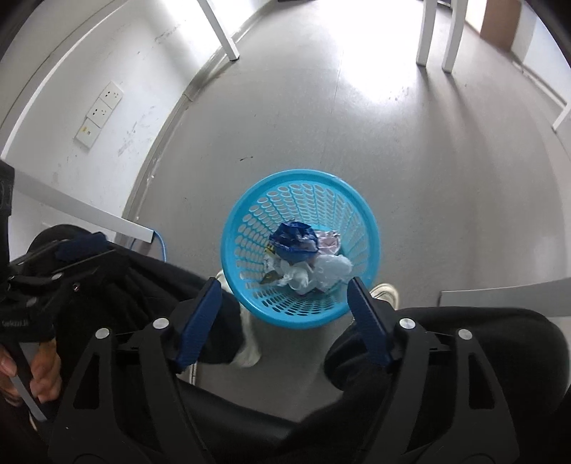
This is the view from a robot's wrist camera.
Input: What distance separates pixel (x=254, y=309) from the crumpled blue wrapper at (x=294, y=239)?
A) 18.8 centimeters
B) 40.8 centimeters
Output: A) 18.8 centimeters
Input: How much distance separates the camera from the blue basket at (x=369, y=249)?
A) 22.4 centimeters
B) 15.8 centimeters
C) 31.8 centimeters
Output: C) 31.8 centimeters
Input: does pixel (x=191, y=55) sit closer to the lens than the crumpled blue wrapper at (x=294, y=239) does
A) Yes
B) No
Output: B) No
Input: What depth does the camera see pixel (x=117, y=156) at?
A) 24.3 centimeters
B) 38.9 centimeters
C) 62.3 centimeters
Output: C) 62.3 centimeters
Input: What's the depth to pixel (x=392, y=112)?
A) 64.1 centimeters
B) 14.1 centimeters
C) 30.1 centimeters
Output: A) 64.1 centimeters
